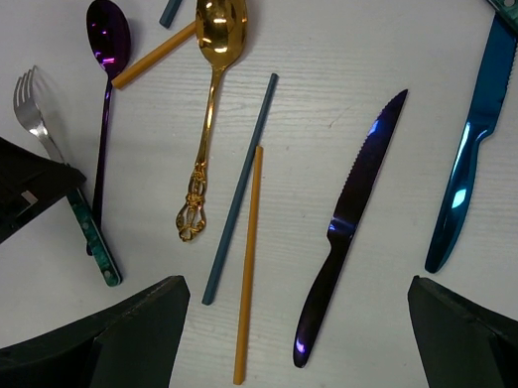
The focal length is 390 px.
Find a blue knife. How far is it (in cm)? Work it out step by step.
Pixel: (495, 67)
Edge pixels: (440, 268), (507, 27)
Size in pixels = √((507 - 440)² + (268 - 27)²) = 250 px
True size ≈ 16.3 cm
Depth = focal length × true size / size in pixels = 390 × 16.3 / 250 = 25.4 cm
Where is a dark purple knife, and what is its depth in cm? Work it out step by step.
Pixel: (356, 192)
Edge pixels: (293, 359), (390, 101)
Size in pixels = √((390 - 293)² + (359 - 101)²) = 276 px
True size ≈ 20.0 cm
Depth = focal length × true size / size in pixels = 390 × 20.0 / 276 = 28.3 cm
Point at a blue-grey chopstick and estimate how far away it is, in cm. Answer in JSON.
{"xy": [224, 242], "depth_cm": 30.5}
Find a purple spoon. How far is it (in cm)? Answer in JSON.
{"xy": [107, 28], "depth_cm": 30.1}
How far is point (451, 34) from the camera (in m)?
0.262
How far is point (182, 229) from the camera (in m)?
0.315
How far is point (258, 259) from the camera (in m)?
0.302
